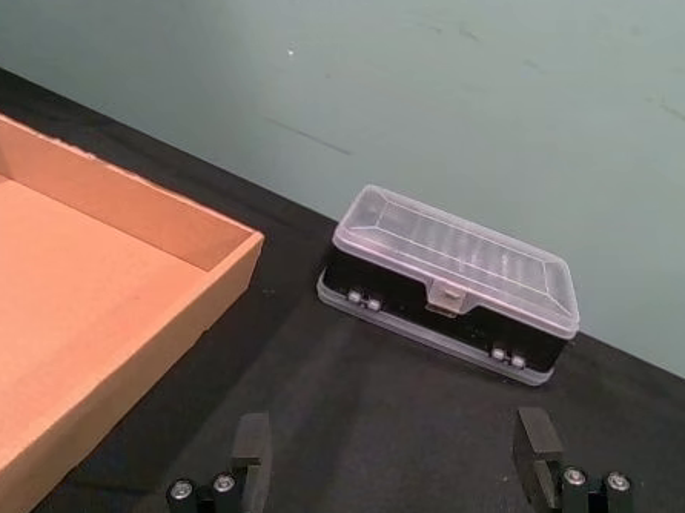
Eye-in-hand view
- How far is pixel (479, 135) from me, looking through this camera?
A) 66.9 cm
B) 142.4 cm
- A) 66.9 cm
- What distance is pixel (109, 266) from the camera at?
A) 60.2 cm
B) 34.3 cm
- B) 34.3 cm
- Of pixel (535, 251) and pixel (641, 315), which sits deeper in the scene?
A) pixel (641, 315)
B) pixel (535, 251)
- A) pixel (641, 315)
- Who's farther from the camera here, pixel (522, 386) or pixel (481, 100)?
A) pixel (522, 386)
B) pixel (481, 100)
- B) pixel (481, 100)
